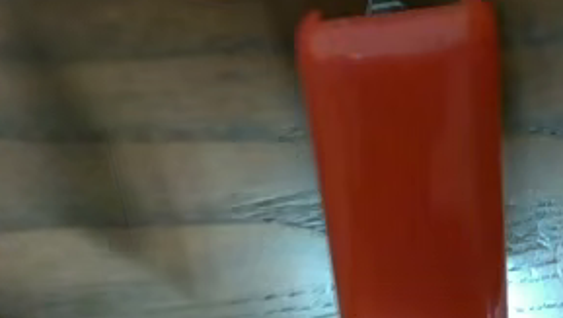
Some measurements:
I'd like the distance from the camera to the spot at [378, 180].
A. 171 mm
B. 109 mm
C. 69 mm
C
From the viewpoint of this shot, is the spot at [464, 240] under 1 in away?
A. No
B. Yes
A
